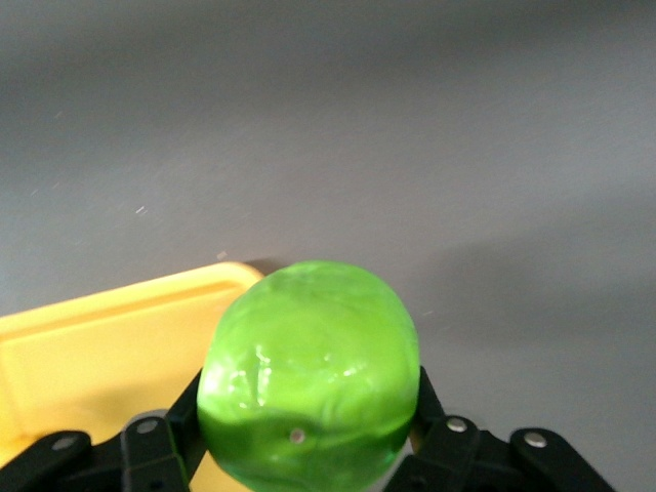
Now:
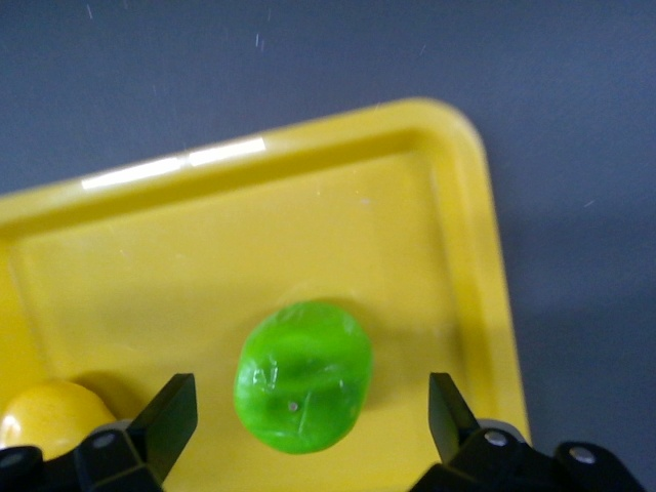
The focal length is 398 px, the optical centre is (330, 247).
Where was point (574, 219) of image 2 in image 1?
hidden
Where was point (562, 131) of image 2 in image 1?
hidden
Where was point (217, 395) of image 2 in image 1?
hidden
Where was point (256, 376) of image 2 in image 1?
moved
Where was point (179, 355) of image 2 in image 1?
[104, 426]
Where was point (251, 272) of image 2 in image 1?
[145, 370]
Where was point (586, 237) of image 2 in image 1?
hidden
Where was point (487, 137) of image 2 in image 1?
hidden
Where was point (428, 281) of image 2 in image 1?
hidden
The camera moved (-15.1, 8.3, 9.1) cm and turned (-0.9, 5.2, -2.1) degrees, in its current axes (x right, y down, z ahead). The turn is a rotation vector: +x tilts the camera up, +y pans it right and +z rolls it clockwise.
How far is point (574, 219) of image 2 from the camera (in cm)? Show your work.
In image 1: hidden, so can't triangulate
Depth by eye ~ 22.9 cm
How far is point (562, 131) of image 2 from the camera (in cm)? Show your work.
In image 1: hidden, so can't triangulate
Depth by eye ~ 22.2 cm
